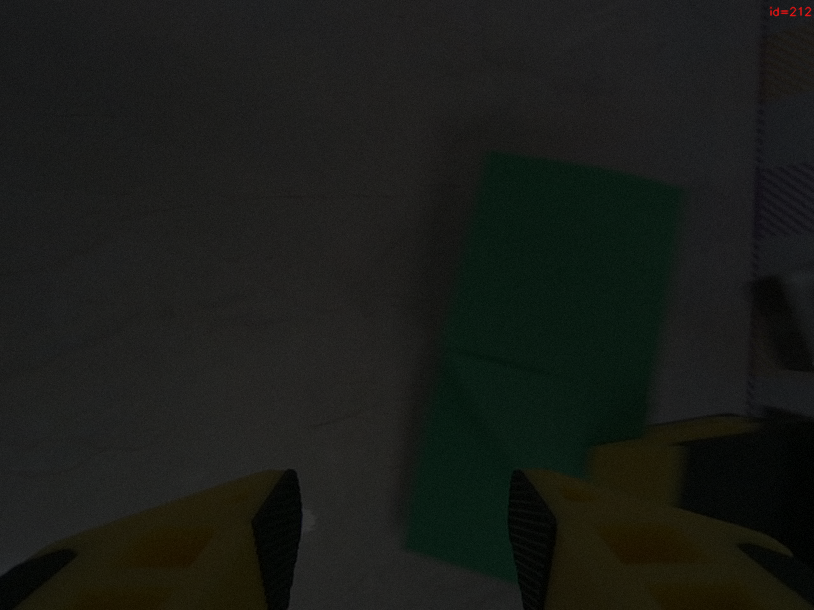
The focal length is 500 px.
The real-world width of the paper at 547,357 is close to 9.1 centimeters.
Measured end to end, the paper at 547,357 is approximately 19.5 centimeters.
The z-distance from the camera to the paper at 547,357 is 21.9 centimeters.
